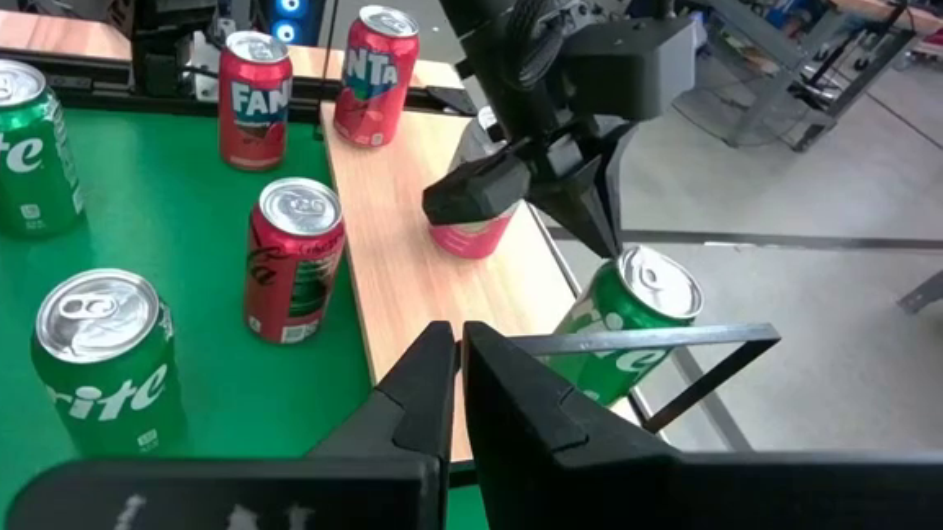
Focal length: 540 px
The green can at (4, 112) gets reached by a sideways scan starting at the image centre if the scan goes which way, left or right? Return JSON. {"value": "left"}
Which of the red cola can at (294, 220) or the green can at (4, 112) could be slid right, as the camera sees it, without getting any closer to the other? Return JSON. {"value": "the red cola can"}
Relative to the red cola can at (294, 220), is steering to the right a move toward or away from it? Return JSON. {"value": "away from"}
